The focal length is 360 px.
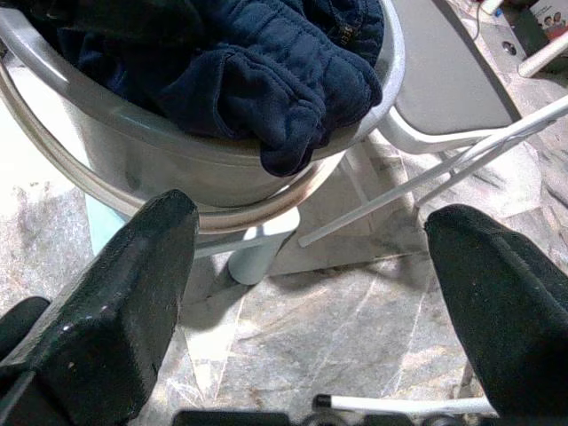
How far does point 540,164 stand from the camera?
1412mm

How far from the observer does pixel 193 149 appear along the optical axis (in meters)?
0.20

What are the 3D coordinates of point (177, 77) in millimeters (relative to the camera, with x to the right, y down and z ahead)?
(-53, -67, 182)

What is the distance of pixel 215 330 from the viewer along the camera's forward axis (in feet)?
2.49

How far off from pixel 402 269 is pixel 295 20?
0.89m

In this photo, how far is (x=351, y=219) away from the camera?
2.660 ft

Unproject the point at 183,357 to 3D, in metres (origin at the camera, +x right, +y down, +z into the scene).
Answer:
(-0.199, 0.293, 0.719)

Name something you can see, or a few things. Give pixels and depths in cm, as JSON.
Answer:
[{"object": "basket", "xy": [222, 164], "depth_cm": 21.7}]

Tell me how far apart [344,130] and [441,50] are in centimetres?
57.4

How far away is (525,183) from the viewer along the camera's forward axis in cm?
132.5

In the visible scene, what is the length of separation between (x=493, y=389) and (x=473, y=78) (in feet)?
2.55

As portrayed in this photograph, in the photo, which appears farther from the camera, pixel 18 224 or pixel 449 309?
pixel 18 224

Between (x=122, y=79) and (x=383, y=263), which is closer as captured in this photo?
(x=122, y=79)

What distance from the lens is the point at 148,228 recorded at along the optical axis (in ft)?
0.25

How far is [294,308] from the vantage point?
0.84m

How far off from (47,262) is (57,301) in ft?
2.50

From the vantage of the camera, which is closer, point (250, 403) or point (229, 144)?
point (229, 144)

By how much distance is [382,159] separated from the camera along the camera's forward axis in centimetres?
111.3
